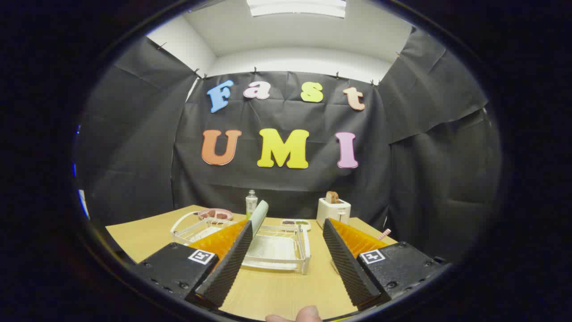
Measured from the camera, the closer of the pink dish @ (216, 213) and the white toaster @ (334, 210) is the white toaster.
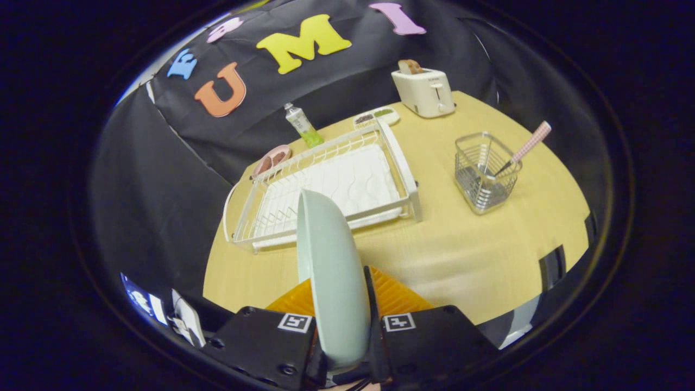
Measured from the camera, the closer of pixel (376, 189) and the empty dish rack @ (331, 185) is pixel (376, 189).
